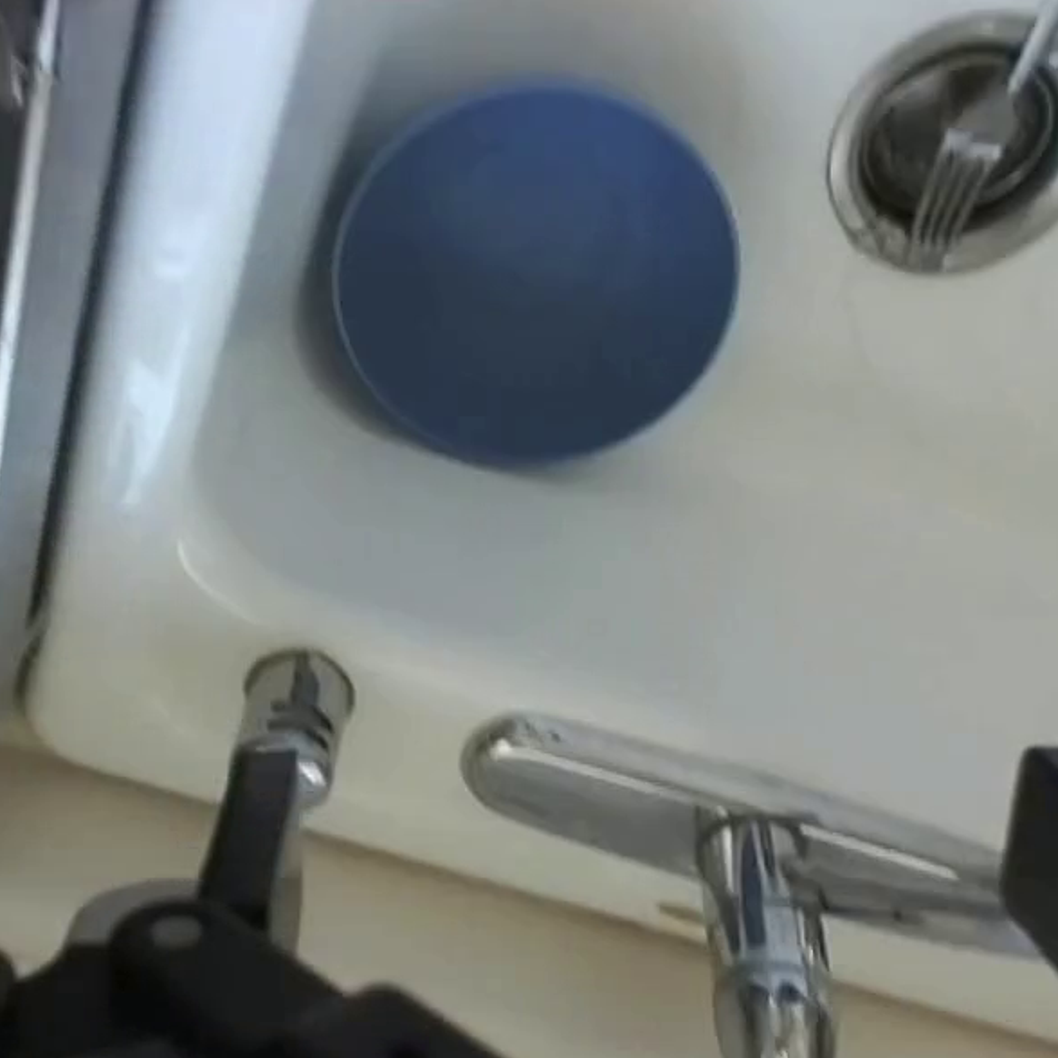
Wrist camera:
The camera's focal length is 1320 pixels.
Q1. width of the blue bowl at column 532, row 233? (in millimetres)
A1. About 167 mm.

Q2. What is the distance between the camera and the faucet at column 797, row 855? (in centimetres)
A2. 53.6 cm.

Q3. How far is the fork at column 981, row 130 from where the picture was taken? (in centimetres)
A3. Depth: 57.0 cm.

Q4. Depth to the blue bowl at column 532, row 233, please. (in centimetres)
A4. Approximately 54.9 cm.

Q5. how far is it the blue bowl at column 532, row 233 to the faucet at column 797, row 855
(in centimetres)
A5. The distance is about 27.8 cm.

